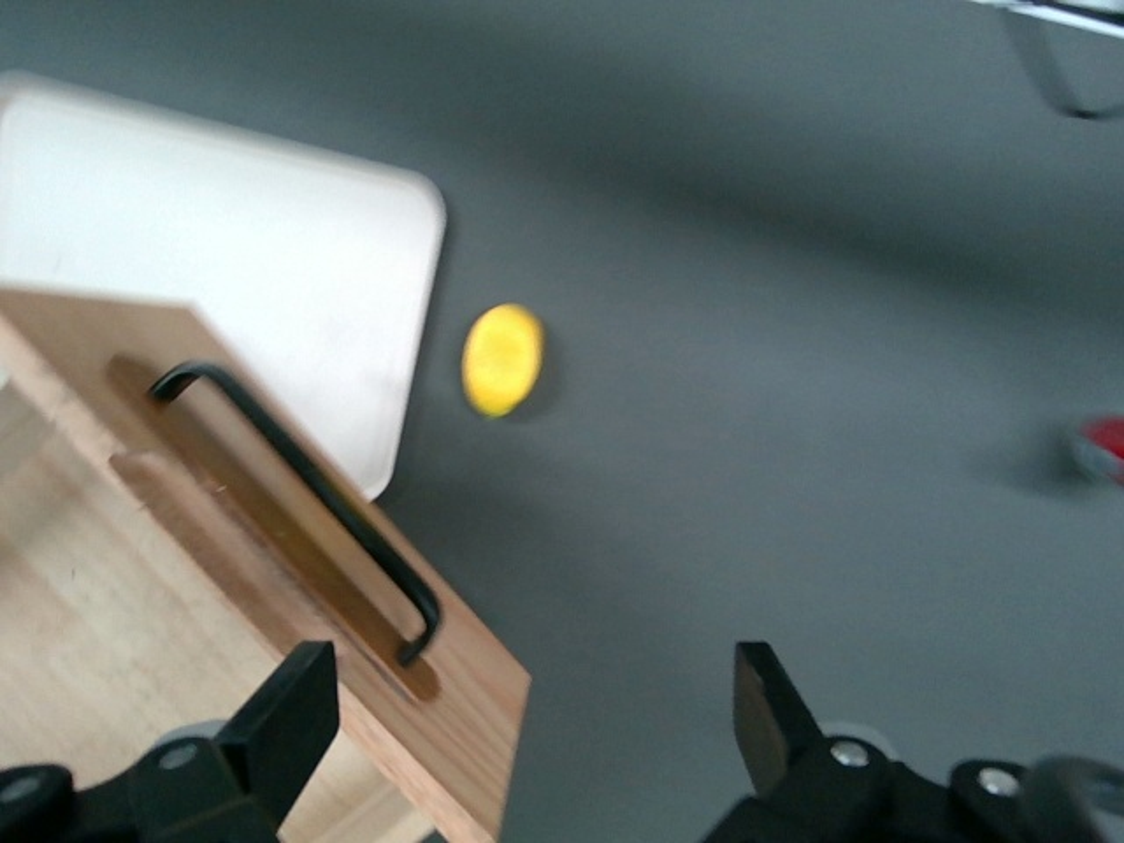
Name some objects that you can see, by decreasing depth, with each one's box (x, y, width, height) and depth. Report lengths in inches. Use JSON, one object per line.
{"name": "white tray", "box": [0, 74, 444, 423], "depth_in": 21.2}
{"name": "yellow lemon", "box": [462, 304, 82, 114], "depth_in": 19.8}
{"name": "wooden drawer", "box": [0, 288, 529, 555], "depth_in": 13.6}

